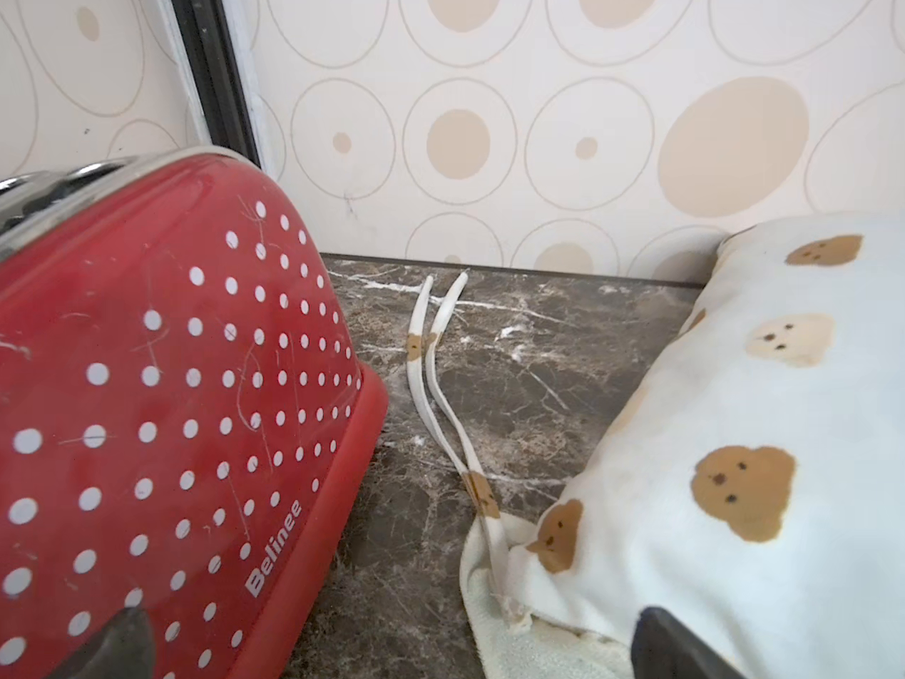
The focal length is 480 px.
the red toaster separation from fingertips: 103 mm
